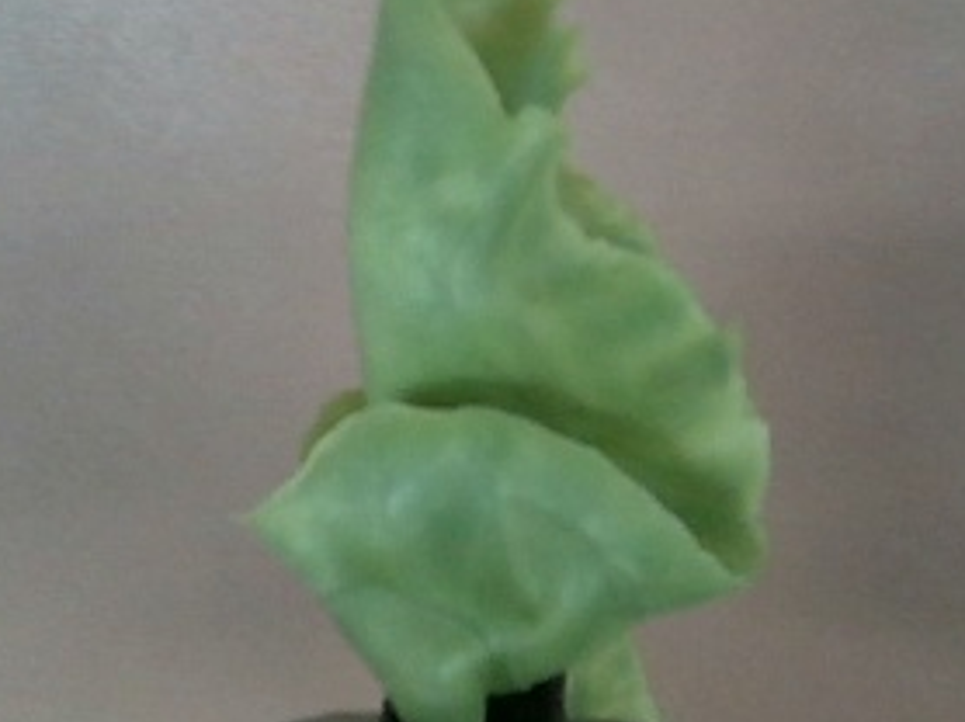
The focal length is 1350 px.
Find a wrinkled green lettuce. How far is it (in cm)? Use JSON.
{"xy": [536, 477], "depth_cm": 12.5}
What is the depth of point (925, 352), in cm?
29.1
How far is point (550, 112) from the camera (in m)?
0.134
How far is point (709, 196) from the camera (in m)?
0.287
